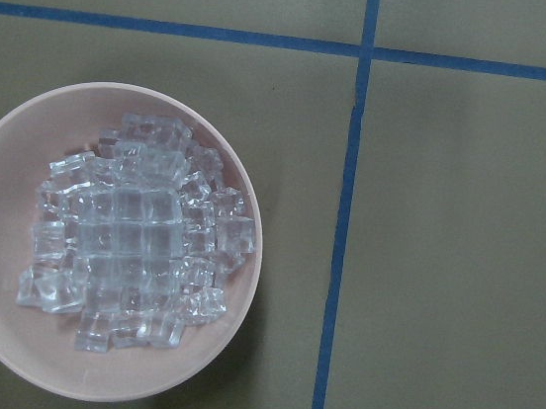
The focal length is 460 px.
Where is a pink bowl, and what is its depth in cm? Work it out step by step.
Position in the image: (61, 120)
Endpoints: (128, 85), (128, 399)
Apparent span = 399 - 85 = 314 px
Physical span ≈ 19.7 cm
Depth = focal length * physical span / apparent span = 460 * 19.7 / 314 = 28.9 cm
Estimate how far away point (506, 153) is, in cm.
37.4
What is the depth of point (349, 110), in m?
0.377
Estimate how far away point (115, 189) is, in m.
0.324
